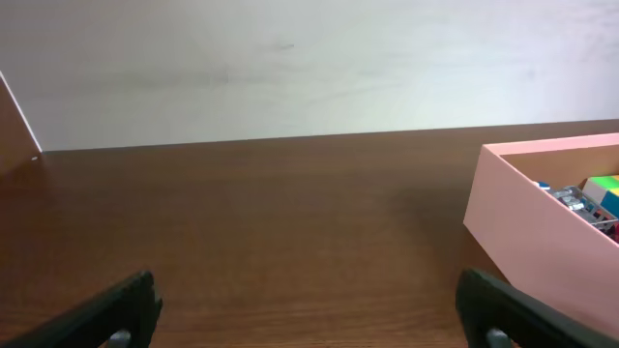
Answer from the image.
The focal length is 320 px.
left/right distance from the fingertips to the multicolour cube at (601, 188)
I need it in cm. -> Close to 31.4 cm right.
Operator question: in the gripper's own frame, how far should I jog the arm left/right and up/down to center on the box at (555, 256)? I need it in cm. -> The gripper should go 19.1 cm right and 9.2 cm down.
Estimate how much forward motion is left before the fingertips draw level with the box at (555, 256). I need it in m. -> About 0.119 m.
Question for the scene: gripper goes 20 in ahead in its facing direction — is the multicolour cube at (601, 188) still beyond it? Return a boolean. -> false
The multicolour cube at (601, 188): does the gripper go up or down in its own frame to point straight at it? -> Move the gripper down.
